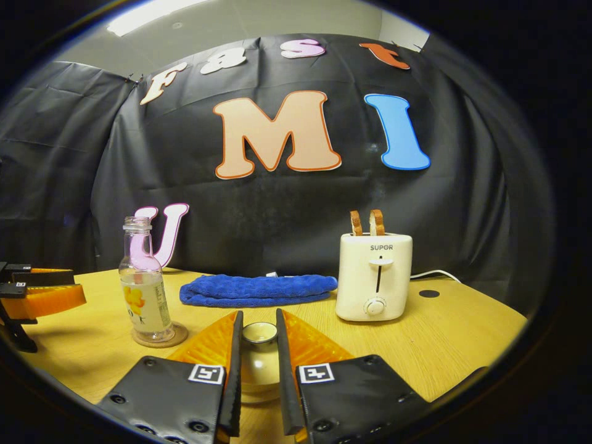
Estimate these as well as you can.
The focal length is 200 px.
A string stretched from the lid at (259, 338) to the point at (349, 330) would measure 25 cm.
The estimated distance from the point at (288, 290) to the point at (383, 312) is 22 cm.
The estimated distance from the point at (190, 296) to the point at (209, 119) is 69 cm.
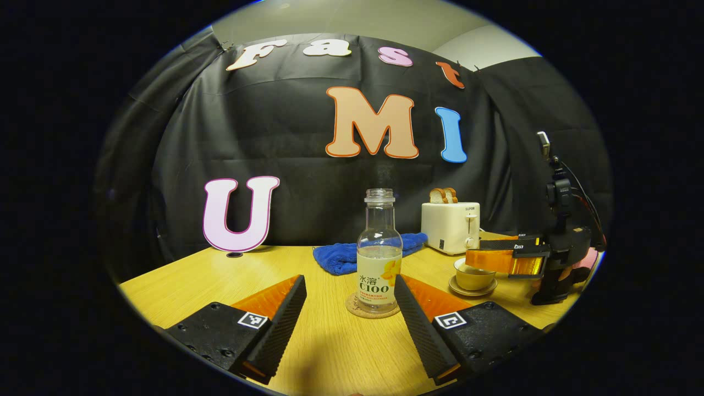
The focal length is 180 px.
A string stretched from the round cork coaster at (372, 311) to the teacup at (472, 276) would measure 16 cm.
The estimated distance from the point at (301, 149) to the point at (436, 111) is 64 cm.
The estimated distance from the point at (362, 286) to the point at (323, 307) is 8 cm.
